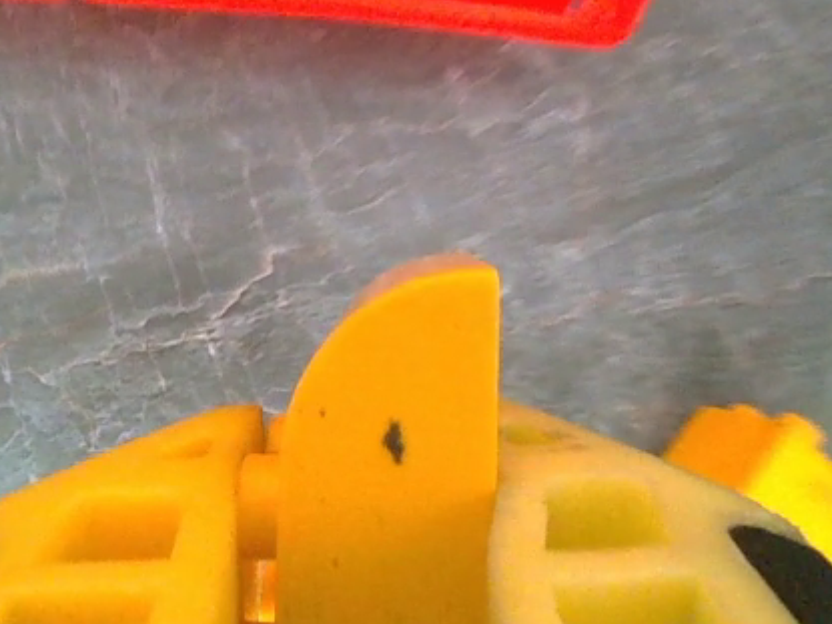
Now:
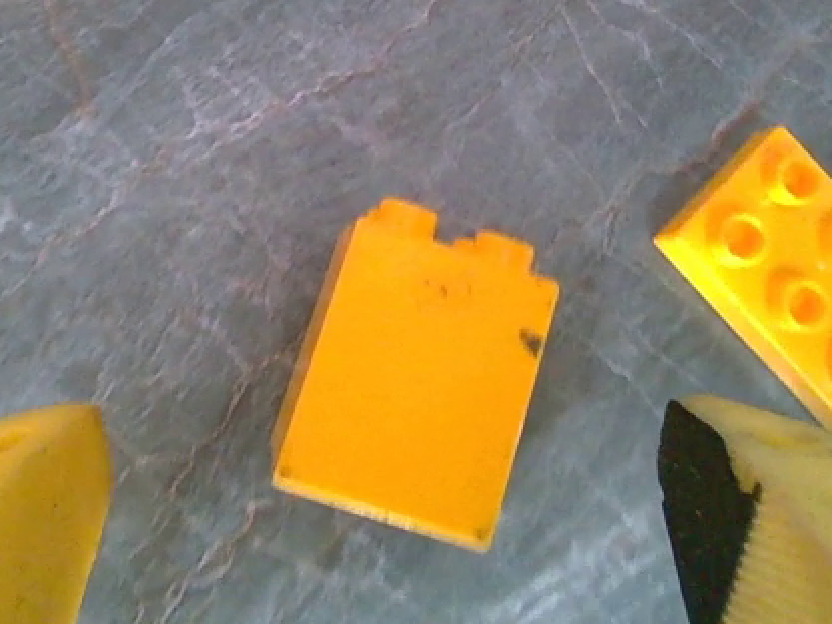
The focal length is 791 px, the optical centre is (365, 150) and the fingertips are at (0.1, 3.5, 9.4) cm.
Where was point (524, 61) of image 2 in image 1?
out of view
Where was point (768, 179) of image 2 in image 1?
out of view
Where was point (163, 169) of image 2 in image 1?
[607, 307]
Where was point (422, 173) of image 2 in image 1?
[761, 390]
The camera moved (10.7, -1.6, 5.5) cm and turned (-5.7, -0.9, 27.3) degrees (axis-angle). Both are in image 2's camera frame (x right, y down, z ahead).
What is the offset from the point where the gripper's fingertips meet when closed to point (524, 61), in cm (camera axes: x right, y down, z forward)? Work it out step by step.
Same point in image 1: out of view, so can't triangulate
Estimated depth: about 15.5 cm
Right of the camera = (x - centre x) * depth / focal length = (524 - 365) * 15.5 / 791 = 3.1 cm
Down from the camera = (y - centre y) * depth / focal length = (61 - 150) * 15.5 / 791 = -1.7 cm
From the fingertips = (right, down, depth) - fingertips = (3.1, -1.7, 15.5) - (0.1, 3.5, 9.4) = (3.0, -5.2, 6.1) cm
Between the fingers? no
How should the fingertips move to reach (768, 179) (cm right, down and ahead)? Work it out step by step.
Same point in image 1: out of view, so can't triangulate
Estimated depth: about 14.3 cm
Right of the camera = (x - centre x) * depth / focal length = (768 - 365) * 14.3 / 791 = 7.3 cm
Down from the camera = (y - centre y) * depth / focal length = (179 - 150) * 14.3 / 791 = 0.5 cm
From the fingertips = (right, down, depth) - fingertips = (7.3, 0.5, 14.3) - (0.1, 3.5, 9.4) = (7.2, -3.0, 4.9) cm
Between the fingers? no
